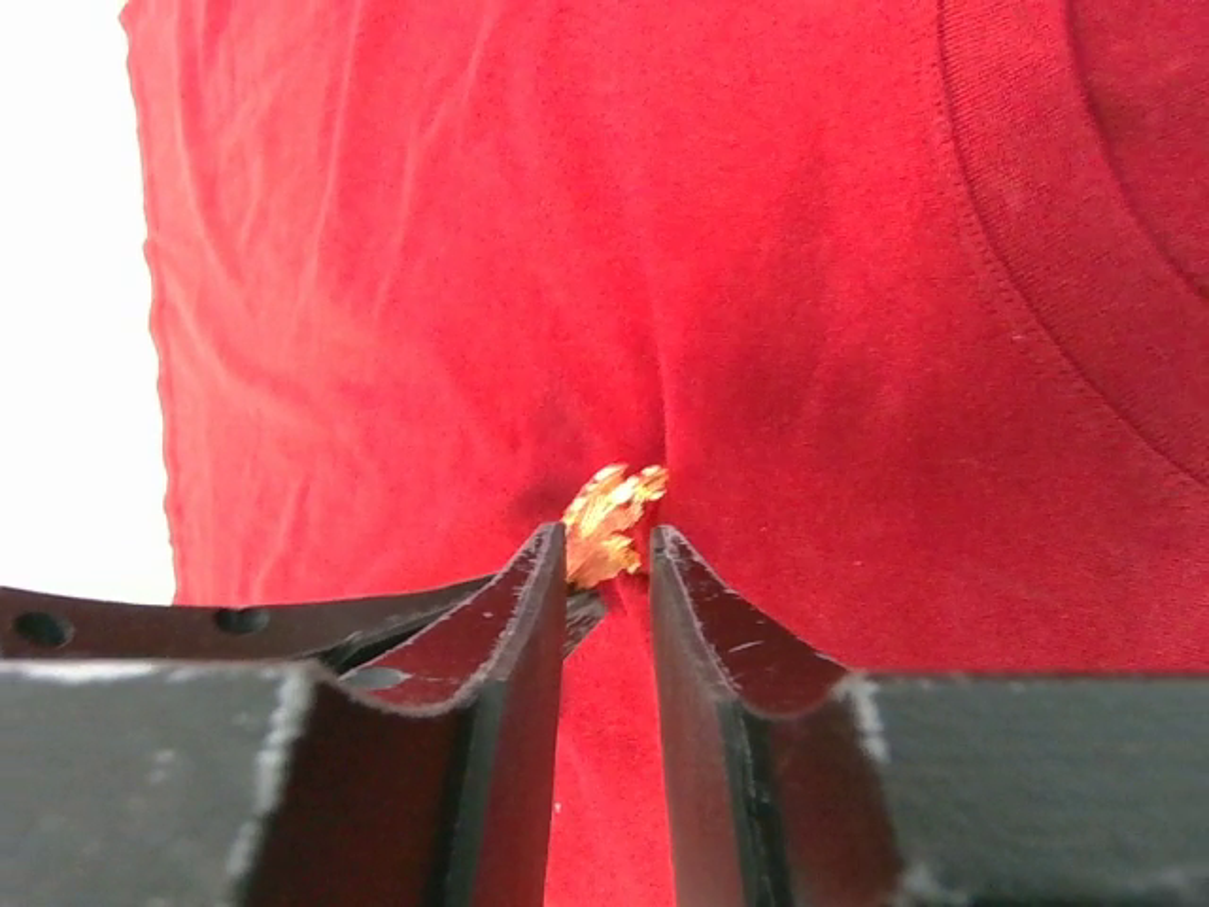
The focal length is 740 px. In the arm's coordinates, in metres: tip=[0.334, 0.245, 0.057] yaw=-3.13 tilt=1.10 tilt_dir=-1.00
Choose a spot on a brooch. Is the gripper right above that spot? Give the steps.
Brooch: pixel (613, 518)
Where the gripper would land: (716, 526)
Gap right in the picture ≈ -0.016 m
Gap up in the picture ≈ 0.002 m
Picture right, in the arm's axes = (cos(yaw), sin(yaw)) = (cos(-3.13), sin(-3.13)) = (-1.000, -0.012)
Picture up, in the arm's axes = (-sin(yaw), cos(yaw)) = (0.012, -1.000)
Move = gap right · picture right + gap up · picture up = -0.016 · (-1.000, -0.012) + 0.002 · (0.012, -1.000) = (0.016, -0.002) m
New position = tip + move = (0.334, 0.245) + (0.016, -0.002) = (0.350, 0.243) m
Length of the move = √(0.016² + (-0.002)²) = 0.016 m
Lined up (within 0.02 m)? 0.016 < 0.02, so yes
